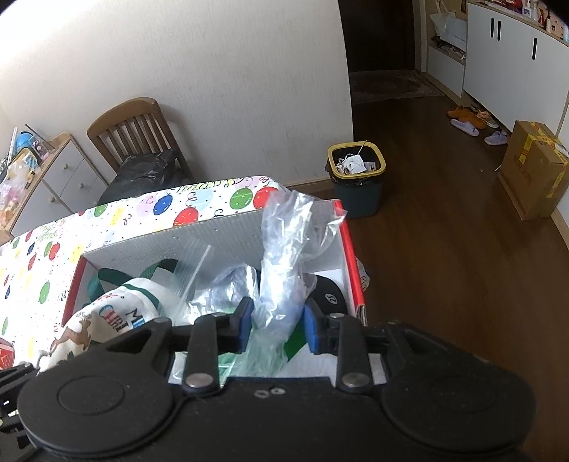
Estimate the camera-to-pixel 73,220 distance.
45.7cm
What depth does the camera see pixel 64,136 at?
85.7cm
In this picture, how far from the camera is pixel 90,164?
102.3cm
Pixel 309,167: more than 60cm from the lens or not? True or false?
True
